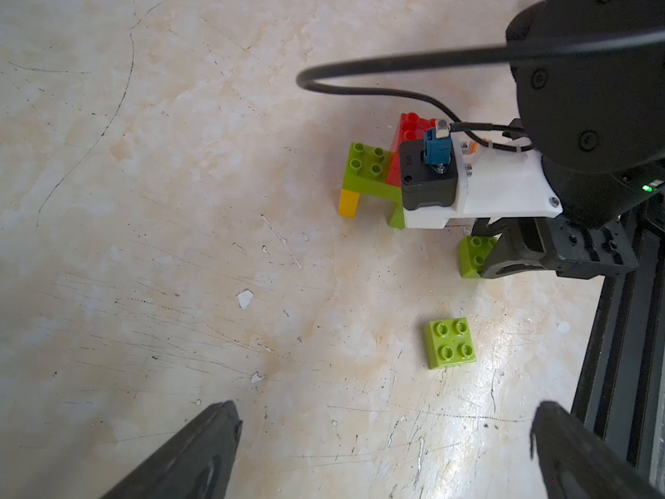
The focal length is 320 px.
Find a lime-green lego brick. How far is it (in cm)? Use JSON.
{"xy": [447, 334], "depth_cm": 24.1}
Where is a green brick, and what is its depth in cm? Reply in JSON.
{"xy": [368, 160], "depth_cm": 25.1}
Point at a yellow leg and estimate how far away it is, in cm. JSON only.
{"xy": [348, 201], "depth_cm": 27.5}
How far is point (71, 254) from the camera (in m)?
0.232
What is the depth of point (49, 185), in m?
0.250
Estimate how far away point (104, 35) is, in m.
0.324
